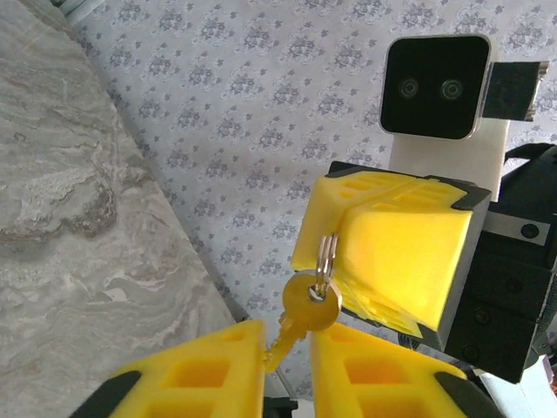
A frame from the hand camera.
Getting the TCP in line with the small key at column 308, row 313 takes 0.2 in to the right and 0.6 in up.
